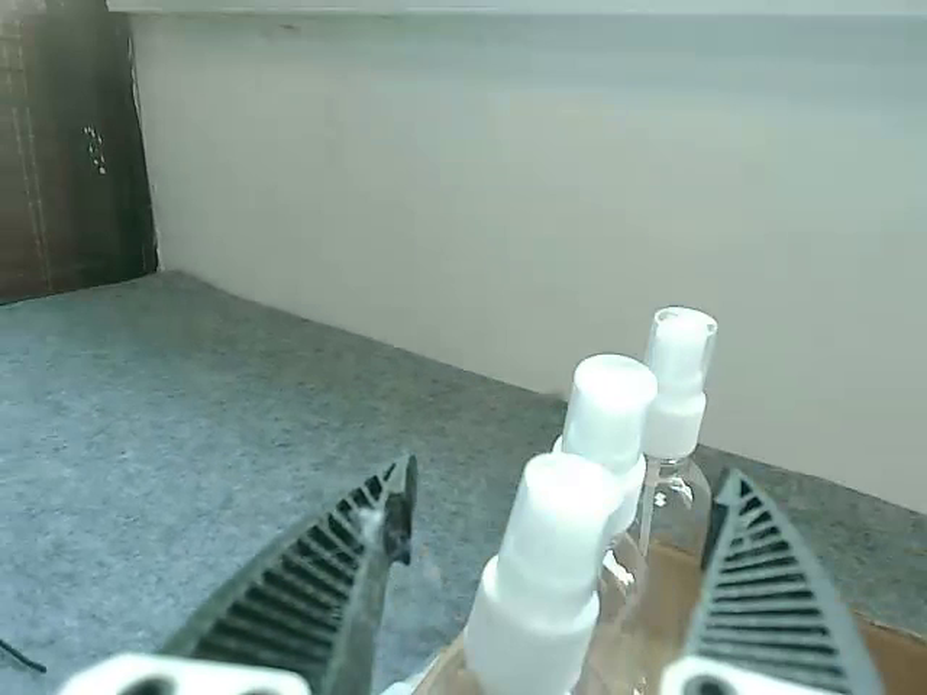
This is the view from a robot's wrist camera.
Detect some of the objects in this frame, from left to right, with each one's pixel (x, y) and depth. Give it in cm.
- clear spray bottle: [533, 617], 11.3 cm
- clear spray bottle: [611, 396], 13.7 cm

